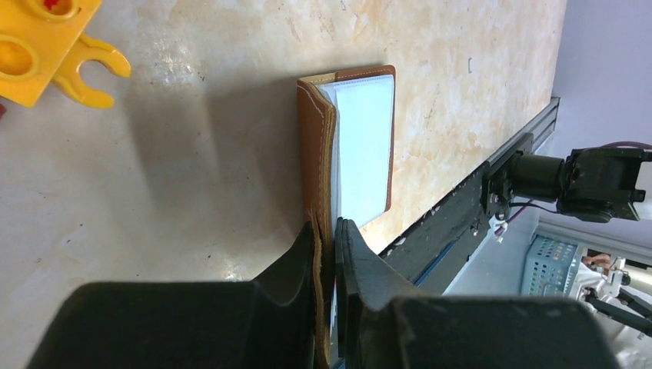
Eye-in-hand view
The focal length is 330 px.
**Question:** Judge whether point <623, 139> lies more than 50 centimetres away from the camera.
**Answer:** Yes

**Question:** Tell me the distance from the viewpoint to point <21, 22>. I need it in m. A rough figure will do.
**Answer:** 0.07 metres

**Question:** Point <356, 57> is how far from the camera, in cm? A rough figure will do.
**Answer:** 20 centimetres

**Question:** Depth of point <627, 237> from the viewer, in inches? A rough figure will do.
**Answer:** 27 inches

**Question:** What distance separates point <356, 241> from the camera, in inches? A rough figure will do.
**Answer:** 5 inches

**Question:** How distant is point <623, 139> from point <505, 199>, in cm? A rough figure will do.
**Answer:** 38 centimetres

